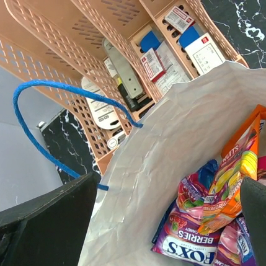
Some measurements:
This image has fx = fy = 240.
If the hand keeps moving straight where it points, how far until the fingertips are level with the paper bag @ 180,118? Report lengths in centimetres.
about 12.7 centimetres

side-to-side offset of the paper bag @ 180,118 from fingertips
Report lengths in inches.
0.5 inches right

